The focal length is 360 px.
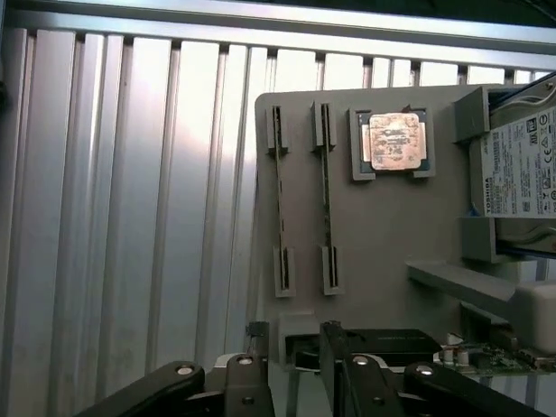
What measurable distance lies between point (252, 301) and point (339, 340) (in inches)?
6.98

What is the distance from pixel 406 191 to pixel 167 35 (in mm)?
233

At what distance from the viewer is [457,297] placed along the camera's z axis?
0.21 m

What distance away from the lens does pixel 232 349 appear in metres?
0.29

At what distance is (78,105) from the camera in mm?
292

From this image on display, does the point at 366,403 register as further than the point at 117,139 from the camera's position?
No

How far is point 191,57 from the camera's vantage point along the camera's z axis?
0.964ft

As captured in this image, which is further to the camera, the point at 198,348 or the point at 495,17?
the point at 495,17

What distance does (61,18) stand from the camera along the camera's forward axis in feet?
0.95

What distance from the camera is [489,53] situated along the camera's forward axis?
298 mm

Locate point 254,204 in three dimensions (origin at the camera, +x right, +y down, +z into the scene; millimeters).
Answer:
(-19, -3, 293)

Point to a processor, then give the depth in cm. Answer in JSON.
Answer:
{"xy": [393, 142], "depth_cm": 27.2}

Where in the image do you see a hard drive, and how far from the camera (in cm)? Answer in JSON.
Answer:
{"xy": [527, 164], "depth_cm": 21.7}

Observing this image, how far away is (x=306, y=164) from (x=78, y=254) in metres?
0.20

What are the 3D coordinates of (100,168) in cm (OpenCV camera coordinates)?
(-14.7, -3.3, 29.1)

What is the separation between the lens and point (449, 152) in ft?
0.94

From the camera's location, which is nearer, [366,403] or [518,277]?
[366,403]

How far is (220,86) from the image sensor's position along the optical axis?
29.7 cm

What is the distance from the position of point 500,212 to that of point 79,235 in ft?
1.05
